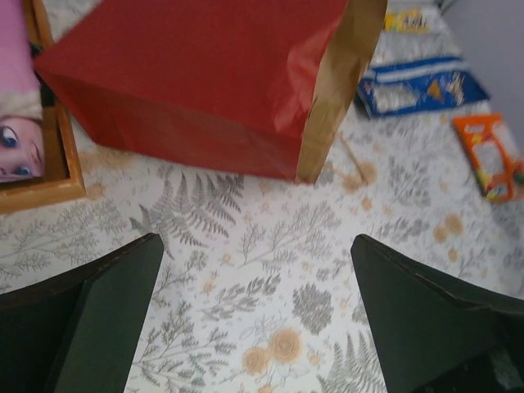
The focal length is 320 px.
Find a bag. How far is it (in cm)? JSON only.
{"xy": [228, 85], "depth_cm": 23.2}
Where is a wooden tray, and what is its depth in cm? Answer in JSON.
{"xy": [60, 184], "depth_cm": 31.4}
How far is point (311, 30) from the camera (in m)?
0.221
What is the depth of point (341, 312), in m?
0.422
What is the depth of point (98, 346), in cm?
9.2
